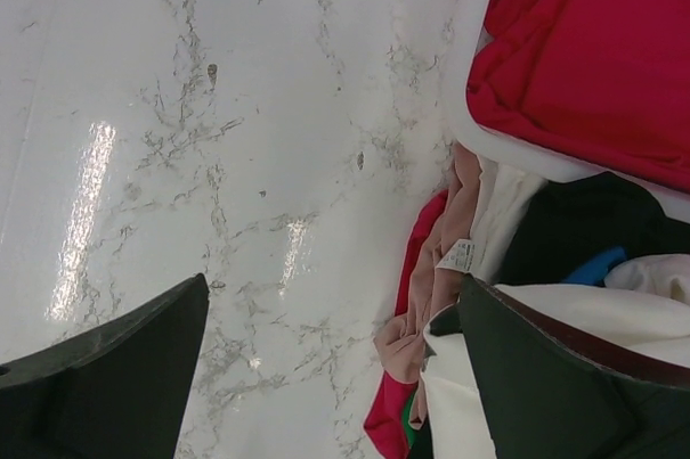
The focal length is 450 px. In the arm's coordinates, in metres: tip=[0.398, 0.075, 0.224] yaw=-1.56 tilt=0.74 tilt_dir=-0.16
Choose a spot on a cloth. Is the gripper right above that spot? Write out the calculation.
Cloth: at (589, 73)
Where the gripper would land: (293, 215)
Error right in the picture ≈ 0.222 m
Error up in the picture ≈ 0.107 m
Picture right, in the arm's axes = (cos(yaw), sin(yaw)) = (cos(-1.56), sin(-1.56)) = (0.011, -1.000)
Picture up, in the arm's axes = (-sin(yaw), cos(yaw)) = (1.000, 0.011)
Move = error right · picture right + error up · picture up = 0.222 · (0.011, -1.000) + 0.107 · (1.000, 0.011) = (0.109, -0.221) m
Goal = tip + move = (0.398, 0.075) + (0.109, -0.221) = (0.507, -0.146) m
Distance to move = √(0.109² + (-0.221)²) = 0.246 m
Lined up (within 0.02 m)? 0.246 ≥ 0.02, so no
